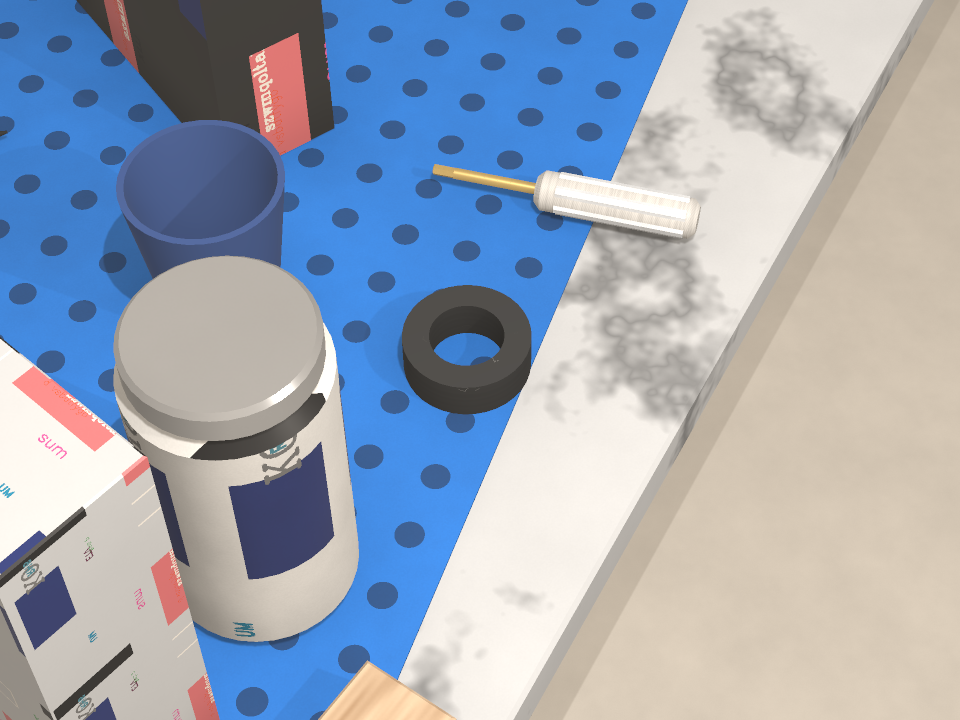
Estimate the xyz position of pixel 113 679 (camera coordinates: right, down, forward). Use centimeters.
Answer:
(-11.9, 10.4, 59.9)

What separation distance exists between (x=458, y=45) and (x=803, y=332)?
77.2cm

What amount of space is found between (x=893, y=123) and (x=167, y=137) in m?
1.136

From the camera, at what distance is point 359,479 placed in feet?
2.484

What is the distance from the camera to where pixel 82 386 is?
78.7cm

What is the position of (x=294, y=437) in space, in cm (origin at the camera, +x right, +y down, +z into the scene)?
(-6.2, 2.6, 61.2)

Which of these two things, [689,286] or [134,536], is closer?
[134,536]

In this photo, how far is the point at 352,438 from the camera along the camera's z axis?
0.769 meters

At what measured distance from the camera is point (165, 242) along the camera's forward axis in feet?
2.394

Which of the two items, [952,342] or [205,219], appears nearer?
[205,219]

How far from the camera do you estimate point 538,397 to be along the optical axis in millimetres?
783

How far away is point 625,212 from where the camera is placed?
2.703 ft

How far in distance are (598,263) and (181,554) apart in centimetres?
25.4

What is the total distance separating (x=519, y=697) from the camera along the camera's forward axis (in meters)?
0.699

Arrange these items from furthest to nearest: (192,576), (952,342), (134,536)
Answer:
(952,342)
(192,576)
(134,536)

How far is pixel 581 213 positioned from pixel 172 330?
0.268 meters

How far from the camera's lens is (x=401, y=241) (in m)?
0.834
